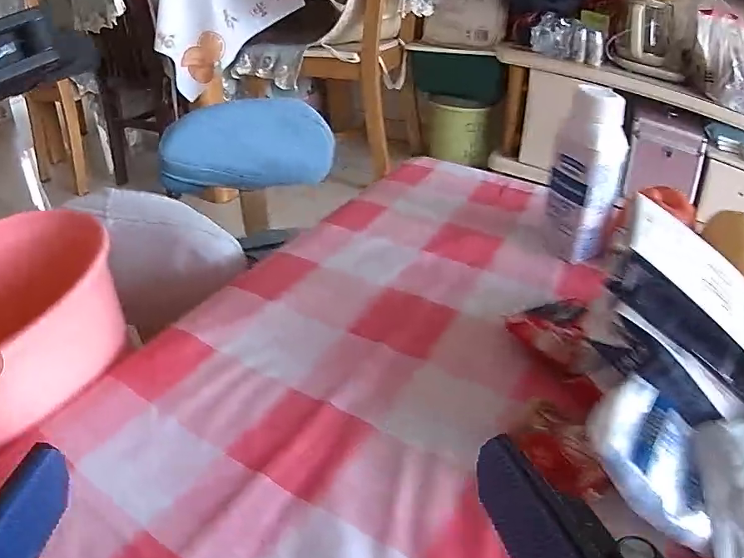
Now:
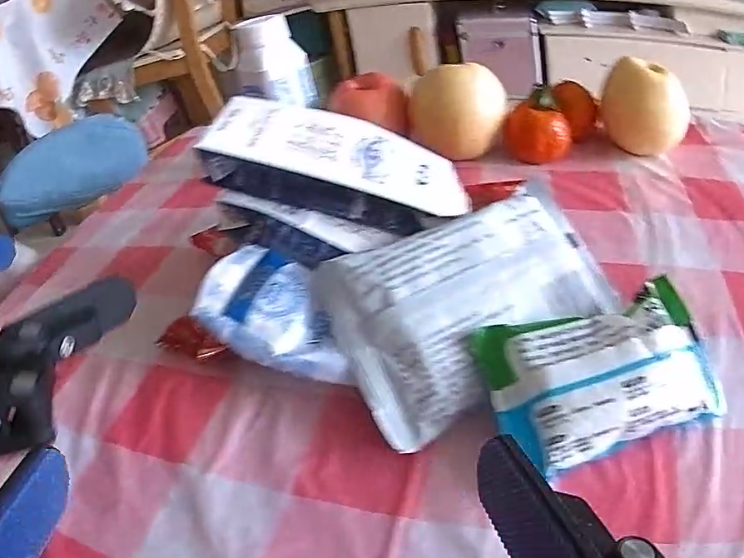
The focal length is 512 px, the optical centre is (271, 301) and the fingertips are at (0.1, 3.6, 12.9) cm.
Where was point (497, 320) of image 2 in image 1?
out of view
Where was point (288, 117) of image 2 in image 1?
[693, 245]
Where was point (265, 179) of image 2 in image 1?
[667, 308]
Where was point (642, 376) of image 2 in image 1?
out of view
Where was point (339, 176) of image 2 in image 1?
[735, 332]
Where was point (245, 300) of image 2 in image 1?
[648, 446]
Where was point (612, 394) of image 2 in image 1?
out of view
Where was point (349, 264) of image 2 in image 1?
[732, 433]
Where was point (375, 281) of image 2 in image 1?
out of view
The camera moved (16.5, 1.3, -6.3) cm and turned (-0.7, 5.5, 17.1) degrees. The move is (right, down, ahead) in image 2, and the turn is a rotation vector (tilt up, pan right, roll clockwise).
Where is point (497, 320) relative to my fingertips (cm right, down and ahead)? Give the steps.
Same point in image 1: out of view, so can't triangulate
Depth by eye: about 21.0 cm
Right of the camera: about 10.0 cm
Down from the camera: about 0.8 cm
From the fingertips = (right, down, depth) - fingertips = (10.0, 0.8, 21.0) - (0.1, 3.6, 12.9) = (9.9, -2.8, 8.1) cm
Is that point where the fingertips would close? no
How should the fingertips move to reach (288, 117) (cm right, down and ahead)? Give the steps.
Same point in image 1: (693, 245)
Lens distortion: too large to triangulate
Depth by eye: about 27.0 cm
Right of the camera: about 1.0 cm
Down from the camera: about -10.1 cm
From the fingertips = (right, down, depth) - fingertips = (1.0, -10.1, 27.0) - (0.1, 3.6, 12.9) = (0.9, -13.7, 14.1) cm
Is that point where the fingertips would close? no
